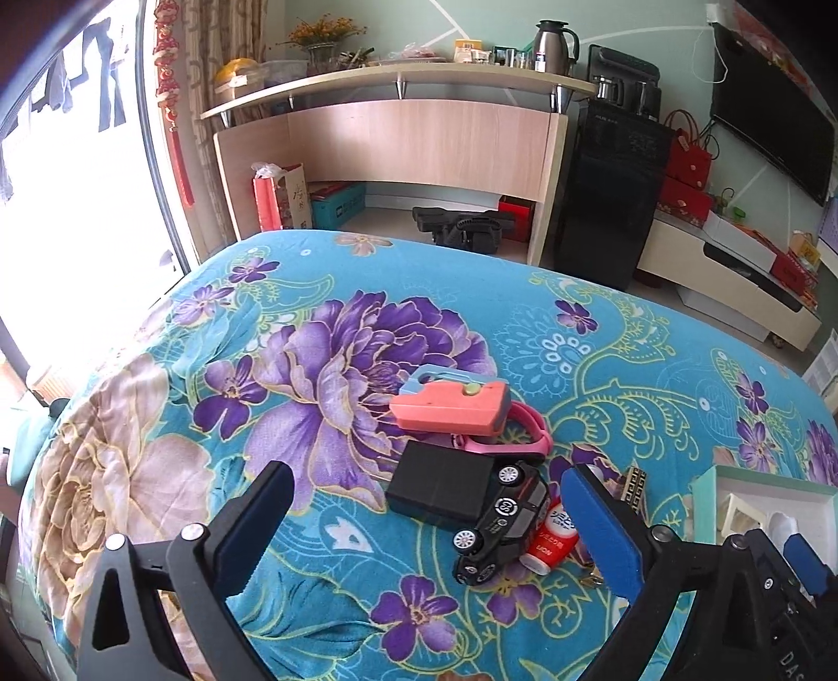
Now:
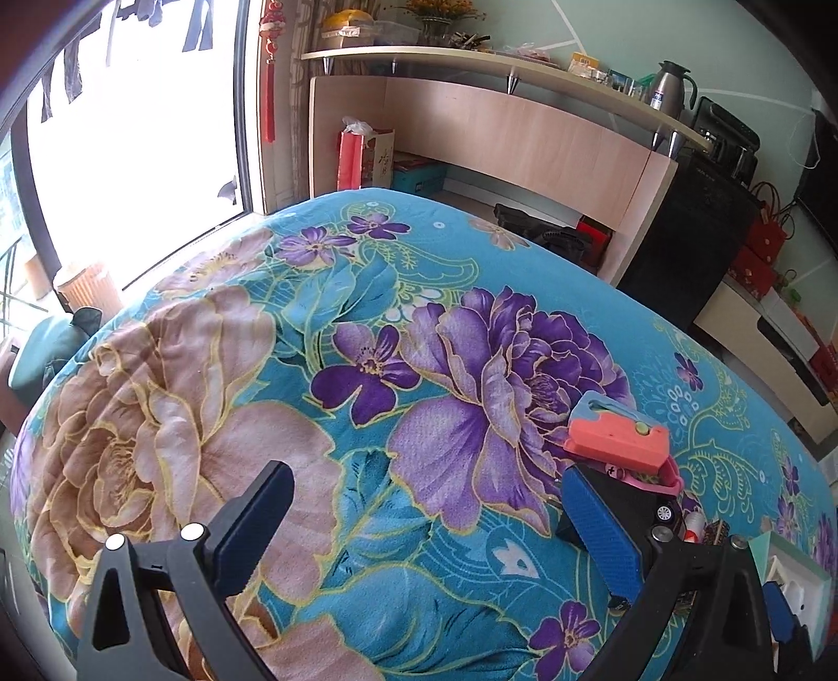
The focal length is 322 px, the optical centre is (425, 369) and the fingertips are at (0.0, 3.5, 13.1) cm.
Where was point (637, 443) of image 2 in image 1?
[460, 406]
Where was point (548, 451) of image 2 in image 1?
[382, 431]
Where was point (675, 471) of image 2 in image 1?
[541, 425]
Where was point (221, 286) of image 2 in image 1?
[134, 357]
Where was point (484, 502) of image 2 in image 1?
[317, 485]
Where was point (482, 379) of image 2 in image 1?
[319, 380]
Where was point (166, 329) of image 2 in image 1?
[102, 399]
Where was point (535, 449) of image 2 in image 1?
[368, 432]
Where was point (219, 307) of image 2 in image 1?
[134, 373]
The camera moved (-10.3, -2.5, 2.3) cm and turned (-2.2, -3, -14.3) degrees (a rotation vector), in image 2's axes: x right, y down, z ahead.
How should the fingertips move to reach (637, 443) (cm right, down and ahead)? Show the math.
In image 1: (460, 406)
Lens distortion: too large to triangulate
Depth: about 15.9 cm
Right of the camera: about 12.7 cm
Down from the camera: about 4.5 cm
Offset = (right, down, depth) - fingertips = (12.7, 4.5, 15.9) - (0.0, 3.5, 13.1) = (12.7, 1.0, 2.8) cm
Between the fingers? no
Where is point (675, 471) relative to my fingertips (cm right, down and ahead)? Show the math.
In image 1: (541, 425)
Lens distortion: too large to triangulate
Depth: about 16.8 cm
Right of the camera: about 17.7 cm
Down from the camera: about 7.2 cm
Offset = (right, down, depth) - fingertips = (17.7, 7.2, 16.8) - (0.0, 3.5, 13.1) = (17.7, 3.7, 3.7) cm
Between the fingers? no
